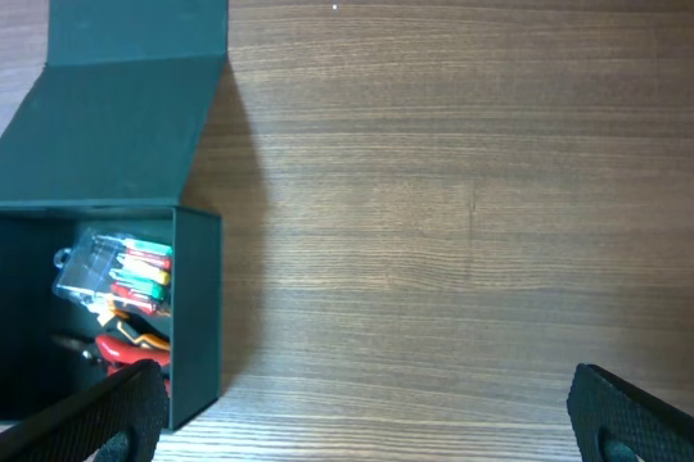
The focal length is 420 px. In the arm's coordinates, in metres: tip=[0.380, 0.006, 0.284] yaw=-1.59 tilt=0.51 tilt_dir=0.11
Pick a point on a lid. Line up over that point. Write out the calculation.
Lid: at (94, 148)
Where the gripper would land: (392, 291)
Offset right in the picture ≈ -0.265 m
Offset up in the picture ≈ 0.126 m
Picture right, in the arm's axes = (cos(yaw), sin(yaw)) = (cos(-1.59), sin(-1.59)) = (-0.019, -1.000)
Picture up, in the arm's axes = (-sin(yaw), cos(yaw)) = (1.000, -0.019)
Move = offset right × picture right + offset up × picture up = -0.265 × (-0.019, -1.000) + 0.126 × (1.000, -0.019) = (0.131, 0.263) m
Goal = tip + move = (0.380, 0.006) + (0.131, 0.263) = (0.511, 0.269) m
Length of the move = √(0.131² + 0.263²) = 0.294 m
Lined up before the move (within 0.02 m)? 0.294 ≥ 0.02, so no
